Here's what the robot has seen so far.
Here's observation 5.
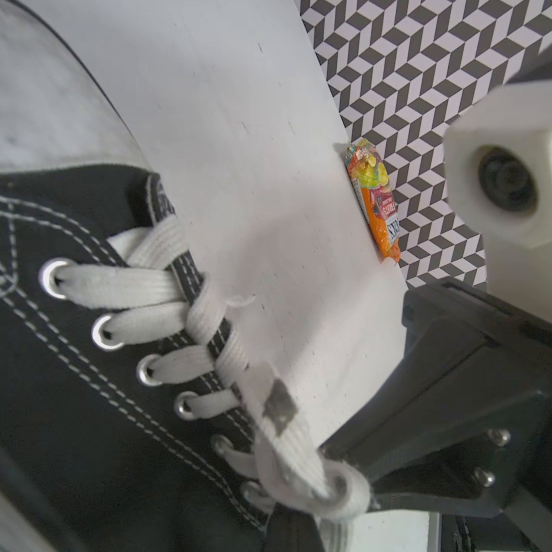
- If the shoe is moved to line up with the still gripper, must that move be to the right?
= Yes
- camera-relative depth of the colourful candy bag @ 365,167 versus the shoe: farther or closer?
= farther
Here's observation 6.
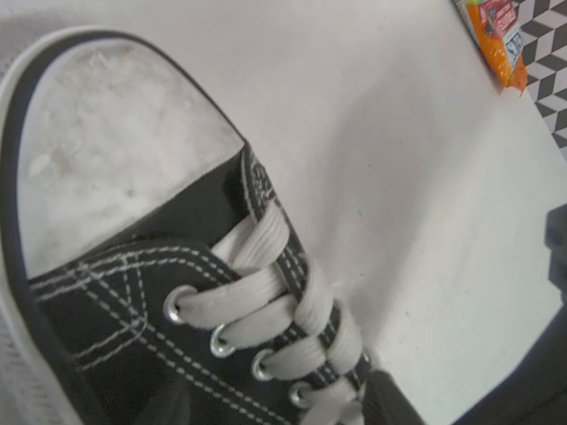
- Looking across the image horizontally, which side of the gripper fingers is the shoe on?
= left
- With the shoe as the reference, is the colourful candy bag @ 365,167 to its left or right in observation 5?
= right
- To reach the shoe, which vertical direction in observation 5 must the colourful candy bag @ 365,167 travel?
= down
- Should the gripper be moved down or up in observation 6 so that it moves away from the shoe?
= down
